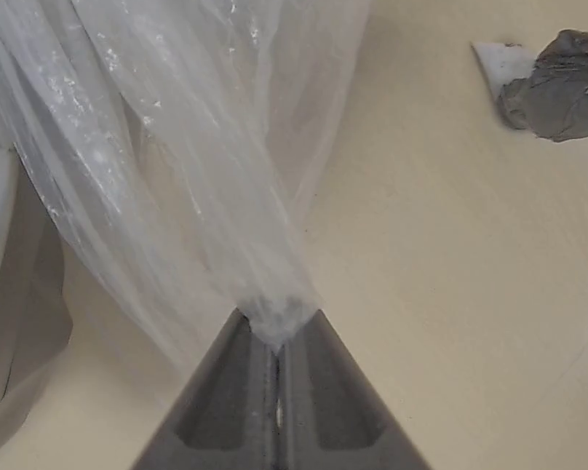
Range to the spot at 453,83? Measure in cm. 38.8 centimetres
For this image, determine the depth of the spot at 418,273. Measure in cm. 40.9 centimetres
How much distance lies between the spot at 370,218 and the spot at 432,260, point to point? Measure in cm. 8.5 centimetres
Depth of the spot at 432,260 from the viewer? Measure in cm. 40.9 centimetres
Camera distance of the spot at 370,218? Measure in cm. 39.6 centimetres
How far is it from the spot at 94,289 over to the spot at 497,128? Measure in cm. 48.1 centimetres
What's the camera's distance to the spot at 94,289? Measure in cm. 38.2 centimetres
